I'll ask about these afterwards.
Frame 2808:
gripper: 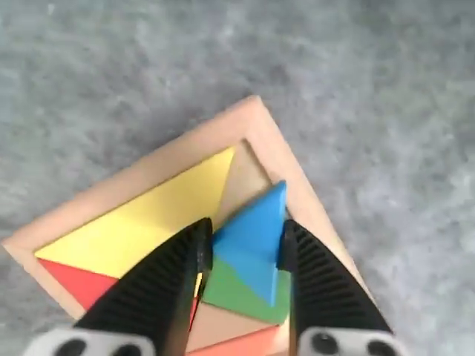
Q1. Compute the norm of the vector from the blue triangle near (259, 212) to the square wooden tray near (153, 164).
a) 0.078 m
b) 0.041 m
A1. b

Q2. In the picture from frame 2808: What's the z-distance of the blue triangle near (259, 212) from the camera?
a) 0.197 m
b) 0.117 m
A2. b

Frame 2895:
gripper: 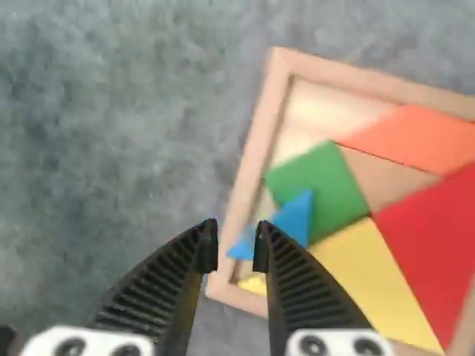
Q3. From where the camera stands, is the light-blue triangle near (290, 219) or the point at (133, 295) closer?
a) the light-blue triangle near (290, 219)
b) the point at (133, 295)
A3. b

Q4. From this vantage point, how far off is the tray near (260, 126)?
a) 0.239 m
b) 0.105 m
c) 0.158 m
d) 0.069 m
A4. c

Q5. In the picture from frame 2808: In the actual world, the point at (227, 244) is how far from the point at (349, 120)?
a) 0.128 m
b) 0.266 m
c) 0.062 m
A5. c

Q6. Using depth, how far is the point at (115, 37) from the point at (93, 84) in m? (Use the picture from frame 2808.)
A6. 0.017 m

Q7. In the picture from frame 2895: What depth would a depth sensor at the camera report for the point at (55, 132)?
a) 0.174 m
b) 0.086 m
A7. a

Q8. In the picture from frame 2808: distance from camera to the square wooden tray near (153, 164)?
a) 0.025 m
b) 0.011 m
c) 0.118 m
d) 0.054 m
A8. c

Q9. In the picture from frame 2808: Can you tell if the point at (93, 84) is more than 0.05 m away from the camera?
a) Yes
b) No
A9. a

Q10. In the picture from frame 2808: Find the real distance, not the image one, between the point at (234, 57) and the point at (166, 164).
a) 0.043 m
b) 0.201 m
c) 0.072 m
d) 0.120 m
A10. a

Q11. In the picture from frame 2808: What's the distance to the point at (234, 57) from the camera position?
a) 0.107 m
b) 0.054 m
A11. a

